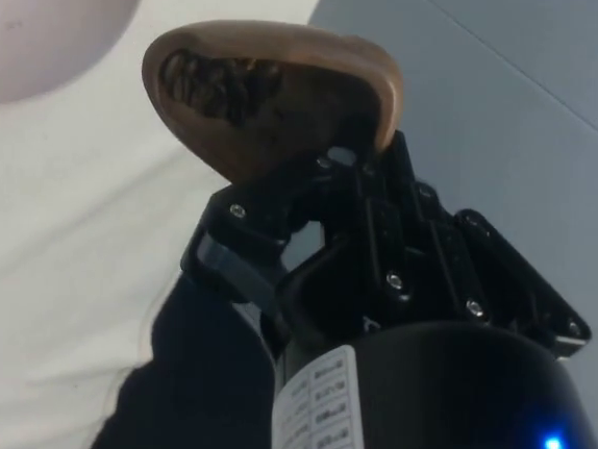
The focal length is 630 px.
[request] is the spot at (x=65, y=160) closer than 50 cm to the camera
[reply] Yep.
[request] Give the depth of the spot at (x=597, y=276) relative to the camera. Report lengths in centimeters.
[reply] ~64.8 cm.
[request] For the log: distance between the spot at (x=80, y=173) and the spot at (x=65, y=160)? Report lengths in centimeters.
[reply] ~1.8 cm.
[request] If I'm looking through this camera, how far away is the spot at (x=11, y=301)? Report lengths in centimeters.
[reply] ~42.6 cm.
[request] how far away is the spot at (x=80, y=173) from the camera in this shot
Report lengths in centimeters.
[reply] ~39.1 cm.
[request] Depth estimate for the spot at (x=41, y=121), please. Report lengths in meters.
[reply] ~0.341 m.
